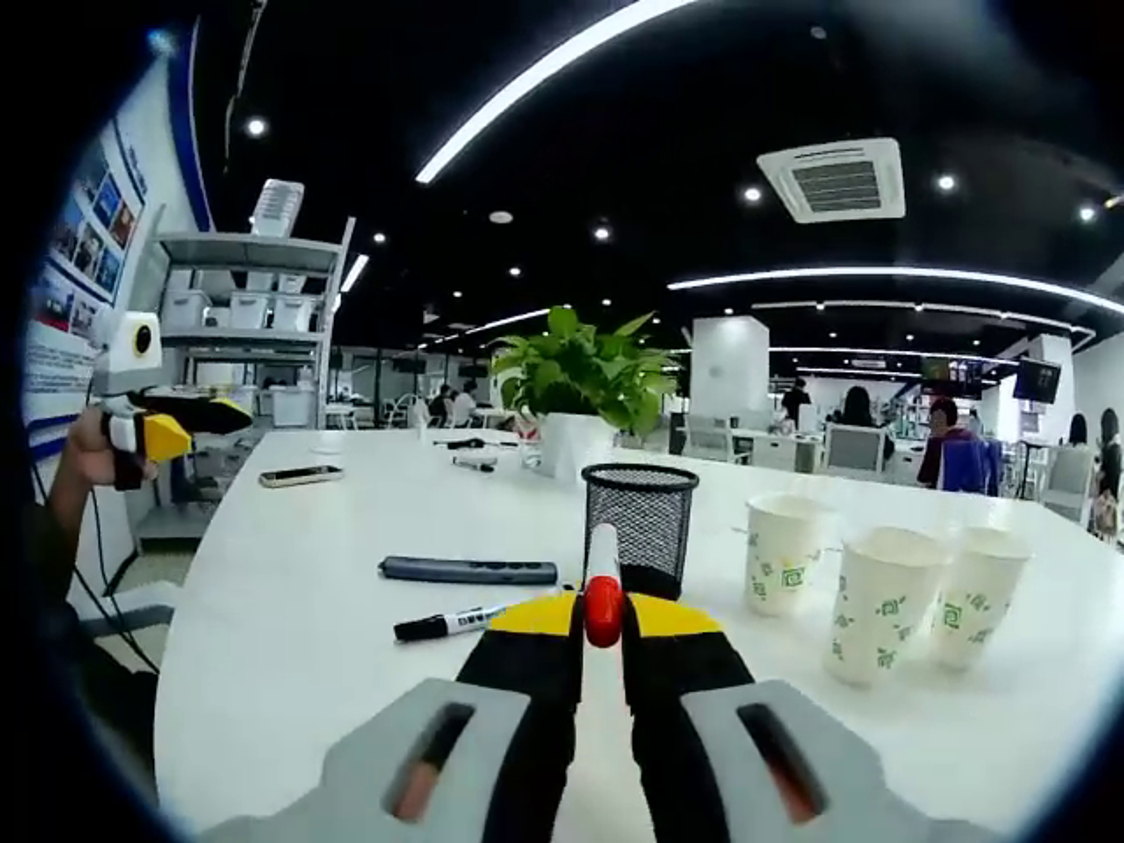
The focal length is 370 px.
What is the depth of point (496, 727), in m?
0.044
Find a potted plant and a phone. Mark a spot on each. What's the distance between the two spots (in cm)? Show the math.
Potted plant: at (590, 385), depth ≈ 65.4 cm
Phone: at (318, 473), depth ≈ 52.1 cm
Difference across the image ≈ 50.4 cm
Depth difference = 65.4 − 52.1 = 13.3 cm
Total distance = √(difference across the image² + depth difference²) = √(50.4² + 13.3²) = 52.1 cm
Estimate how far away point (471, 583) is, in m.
0.269
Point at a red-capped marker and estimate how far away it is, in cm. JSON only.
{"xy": [603, 578], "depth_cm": 12.6}
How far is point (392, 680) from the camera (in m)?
0.140
